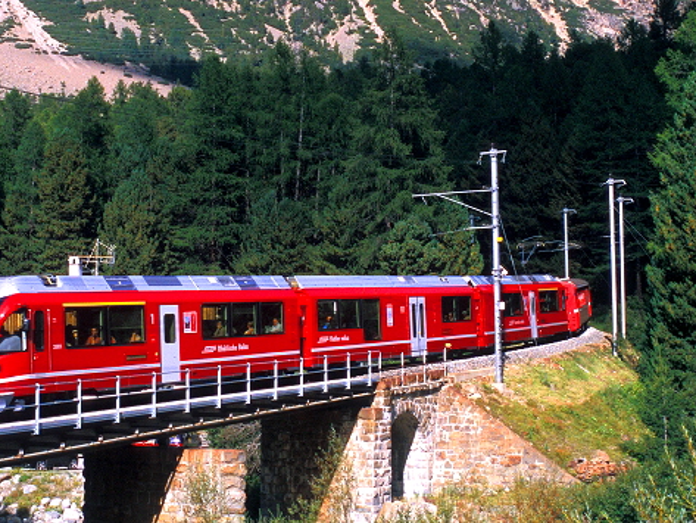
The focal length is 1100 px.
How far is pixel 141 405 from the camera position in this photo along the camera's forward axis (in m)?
23.1

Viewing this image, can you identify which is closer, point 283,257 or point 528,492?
point 528,492

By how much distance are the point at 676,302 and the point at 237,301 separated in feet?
57.6

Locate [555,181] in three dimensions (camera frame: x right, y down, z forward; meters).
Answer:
(11.86, -4.55, 63.37)

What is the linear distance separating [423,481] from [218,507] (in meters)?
10.0

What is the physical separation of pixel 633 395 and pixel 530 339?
5680 millimetres

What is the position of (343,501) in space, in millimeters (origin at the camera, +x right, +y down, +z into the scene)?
(-119, 6341, 29149)

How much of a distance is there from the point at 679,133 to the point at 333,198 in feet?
63.2

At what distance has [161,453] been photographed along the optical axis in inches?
1015

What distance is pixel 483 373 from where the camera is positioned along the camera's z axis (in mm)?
35822

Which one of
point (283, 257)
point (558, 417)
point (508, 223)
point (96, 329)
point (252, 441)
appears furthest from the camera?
point (508, 223)

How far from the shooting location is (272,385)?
29500 millimetres

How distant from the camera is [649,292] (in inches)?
1741

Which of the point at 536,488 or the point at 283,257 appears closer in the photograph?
the point at 536,488

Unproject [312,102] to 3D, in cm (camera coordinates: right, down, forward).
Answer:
(-215, -967, 6692)

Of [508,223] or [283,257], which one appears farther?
[508,223]

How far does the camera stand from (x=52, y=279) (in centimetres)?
2374

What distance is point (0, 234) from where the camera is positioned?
63.8m

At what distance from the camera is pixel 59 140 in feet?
215

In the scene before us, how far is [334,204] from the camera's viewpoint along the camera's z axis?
2180 inches

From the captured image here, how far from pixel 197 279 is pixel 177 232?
31617mm

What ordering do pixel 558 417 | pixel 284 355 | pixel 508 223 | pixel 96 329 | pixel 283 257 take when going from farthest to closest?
1. pixel 508 223
2. pixel 283 257
3. pixel 558 417
4. pixel 284 355
5. pixel 96 329

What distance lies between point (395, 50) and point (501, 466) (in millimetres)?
34798
